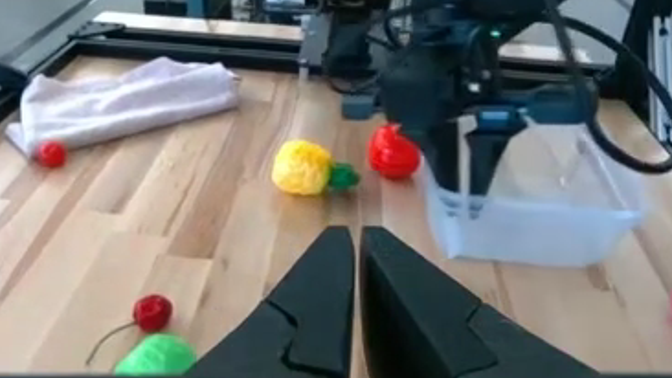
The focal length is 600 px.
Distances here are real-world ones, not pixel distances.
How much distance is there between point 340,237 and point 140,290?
0.373 meters

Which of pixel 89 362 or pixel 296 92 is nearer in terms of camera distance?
pixel 89 362

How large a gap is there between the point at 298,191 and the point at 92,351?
0.227 metres

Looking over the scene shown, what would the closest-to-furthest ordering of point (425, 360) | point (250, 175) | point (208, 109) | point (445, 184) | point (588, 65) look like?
point (425, 360) < point (445, 184) < point (250, 175) < point (208, 109) < point (588, 65)

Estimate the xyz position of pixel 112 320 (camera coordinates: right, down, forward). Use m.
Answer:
(-0.156, 0.091, 0.412)

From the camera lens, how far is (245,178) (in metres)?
0.569

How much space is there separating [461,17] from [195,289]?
0.885 feet

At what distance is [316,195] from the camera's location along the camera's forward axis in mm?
554

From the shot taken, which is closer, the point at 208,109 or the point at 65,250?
the point at 65,250

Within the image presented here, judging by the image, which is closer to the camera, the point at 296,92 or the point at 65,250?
the point at 65,250

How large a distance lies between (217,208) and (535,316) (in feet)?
0.900

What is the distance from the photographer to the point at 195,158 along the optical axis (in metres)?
0.591

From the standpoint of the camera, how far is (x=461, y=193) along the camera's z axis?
45.4 centimetres

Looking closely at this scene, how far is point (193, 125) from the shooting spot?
0.648 meters

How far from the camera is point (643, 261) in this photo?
0.507 metres

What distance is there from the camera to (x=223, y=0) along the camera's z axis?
6.721 ft

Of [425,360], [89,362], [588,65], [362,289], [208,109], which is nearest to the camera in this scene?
[425,360]

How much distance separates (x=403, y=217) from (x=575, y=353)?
18.0cm

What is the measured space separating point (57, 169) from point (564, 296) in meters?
0.461

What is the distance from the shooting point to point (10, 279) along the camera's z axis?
1.425ft

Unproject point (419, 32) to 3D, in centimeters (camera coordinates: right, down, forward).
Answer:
(5.8, -11.1, 41.7)

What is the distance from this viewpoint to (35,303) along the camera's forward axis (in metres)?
0.418

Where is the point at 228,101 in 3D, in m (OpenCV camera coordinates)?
(-0.124, -0.101, 0.675)
